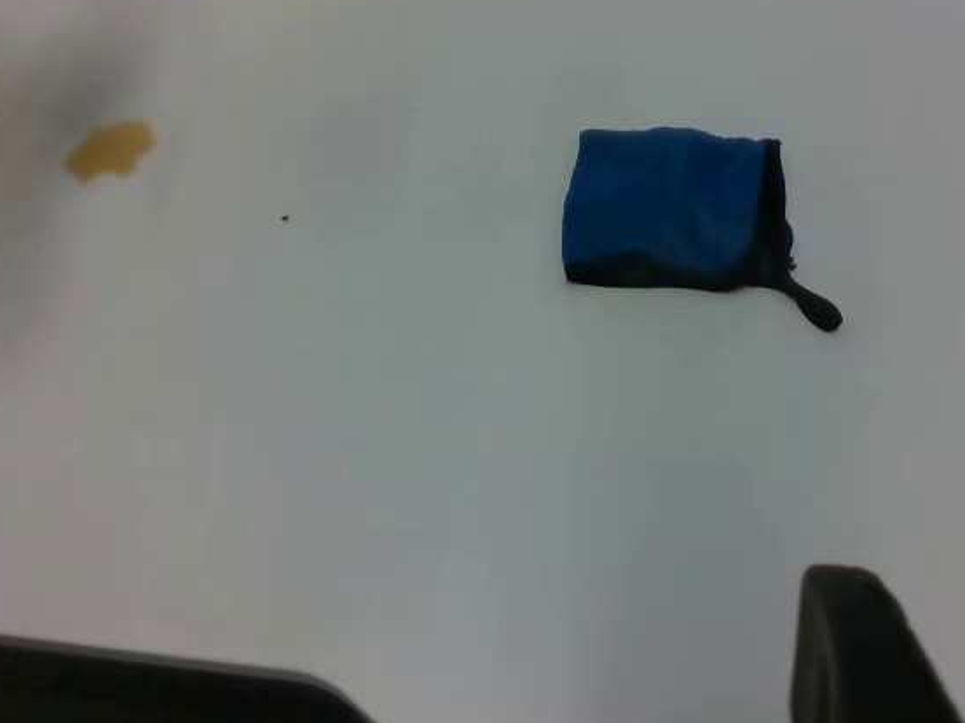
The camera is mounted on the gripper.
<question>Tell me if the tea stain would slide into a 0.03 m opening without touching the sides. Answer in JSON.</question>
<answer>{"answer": false}</answer>
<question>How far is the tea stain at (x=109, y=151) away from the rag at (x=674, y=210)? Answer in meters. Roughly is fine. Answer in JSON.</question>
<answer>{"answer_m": 0.33}</answer>
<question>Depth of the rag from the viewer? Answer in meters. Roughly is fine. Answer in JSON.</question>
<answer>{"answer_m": 0.59}</answer>
